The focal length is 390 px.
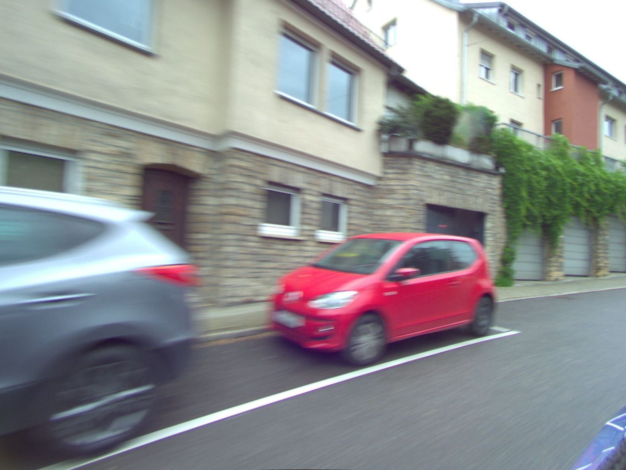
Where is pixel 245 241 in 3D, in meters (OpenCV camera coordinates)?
(-1.23, 0.11, 7.03)

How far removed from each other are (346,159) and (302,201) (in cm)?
148

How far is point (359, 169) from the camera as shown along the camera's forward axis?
920 cm

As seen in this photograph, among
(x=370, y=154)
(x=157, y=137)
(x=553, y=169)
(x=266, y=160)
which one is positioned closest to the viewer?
(x=157, y=137)

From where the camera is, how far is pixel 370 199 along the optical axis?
32.1 feet

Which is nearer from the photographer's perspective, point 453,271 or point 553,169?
point 453,271

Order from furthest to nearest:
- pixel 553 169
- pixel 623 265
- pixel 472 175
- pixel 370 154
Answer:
1. pixel 623 265
2. pixel 553 169
3. pixel 472 175
4. pixel 370 154

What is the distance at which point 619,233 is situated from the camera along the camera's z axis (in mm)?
15162

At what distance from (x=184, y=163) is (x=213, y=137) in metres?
0.71

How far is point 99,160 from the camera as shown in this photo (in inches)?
226

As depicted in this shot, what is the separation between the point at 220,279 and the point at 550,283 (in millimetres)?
9563

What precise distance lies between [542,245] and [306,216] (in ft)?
29.2

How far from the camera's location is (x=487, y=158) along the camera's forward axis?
10.9 meters

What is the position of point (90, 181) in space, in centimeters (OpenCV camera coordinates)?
(-326, -76, 564)

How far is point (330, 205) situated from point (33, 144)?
5.84 meters

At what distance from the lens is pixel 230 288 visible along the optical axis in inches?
267

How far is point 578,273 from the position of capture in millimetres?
13704

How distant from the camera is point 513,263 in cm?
1123

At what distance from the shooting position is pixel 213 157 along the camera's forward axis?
7.13m

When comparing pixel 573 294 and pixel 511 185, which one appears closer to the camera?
pixel 573 294

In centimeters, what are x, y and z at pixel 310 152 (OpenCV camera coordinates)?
(-5, -161, 792)

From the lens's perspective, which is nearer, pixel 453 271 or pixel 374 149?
pixel 453 271

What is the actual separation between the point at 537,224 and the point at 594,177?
118 inches
